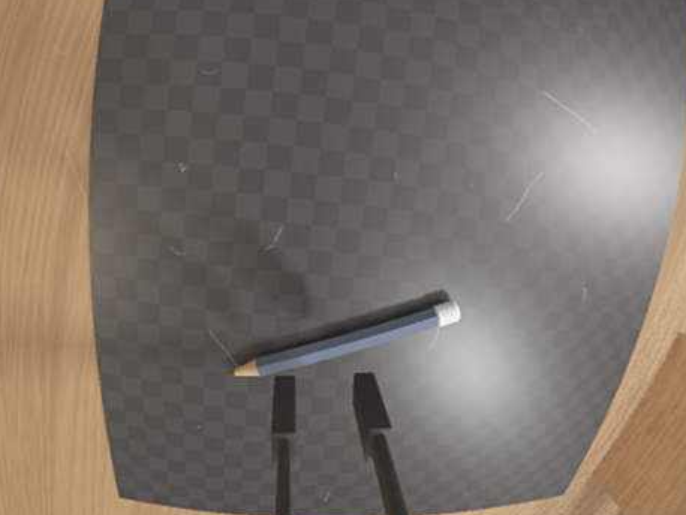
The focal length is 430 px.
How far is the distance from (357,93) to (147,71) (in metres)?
0.080

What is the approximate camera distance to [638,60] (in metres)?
0.164

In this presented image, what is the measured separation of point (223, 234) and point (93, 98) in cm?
7.6

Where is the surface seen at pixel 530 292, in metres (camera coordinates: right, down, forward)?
(0.088, 0.017, 0.189)

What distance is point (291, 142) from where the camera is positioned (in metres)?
0.155

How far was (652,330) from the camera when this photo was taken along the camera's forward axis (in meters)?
1.314

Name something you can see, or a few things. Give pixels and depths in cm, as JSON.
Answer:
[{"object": "pencil", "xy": [351, 342], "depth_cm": 17.3}]

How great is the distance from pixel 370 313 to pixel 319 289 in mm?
24

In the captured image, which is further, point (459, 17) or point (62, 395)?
point (62, 395)

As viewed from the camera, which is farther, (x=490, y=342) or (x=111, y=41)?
(x=490, y=342)

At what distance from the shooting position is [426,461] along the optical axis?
211mm

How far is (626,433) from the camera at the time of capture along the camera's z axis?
1424mm

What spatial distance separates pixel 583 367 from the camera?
209mm

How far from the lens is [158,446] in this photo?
187 millimetres

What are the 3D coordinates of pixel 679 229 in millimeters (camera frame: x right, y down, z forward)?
(195, -14, 196)

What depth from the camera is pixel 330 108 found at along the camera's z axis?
0.503 ft
